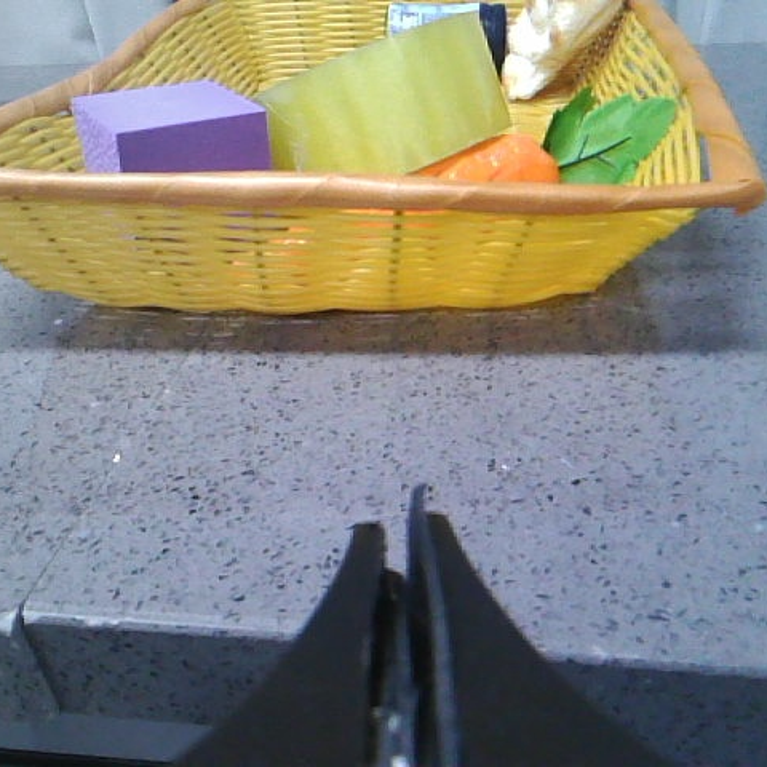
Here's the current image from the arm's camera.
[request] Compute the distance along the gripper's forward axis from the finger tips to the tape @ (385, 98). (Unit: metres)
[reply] 0.217 metres.
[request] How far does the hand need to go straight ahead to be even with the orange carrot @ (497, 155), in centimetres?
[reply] 22.4 centimetres.
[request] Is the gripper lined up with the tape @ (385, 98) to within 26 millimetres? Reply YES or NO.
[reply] NO.
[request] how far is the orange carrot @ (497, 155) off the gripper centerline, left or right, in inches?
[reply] Right by 1.5 inches.
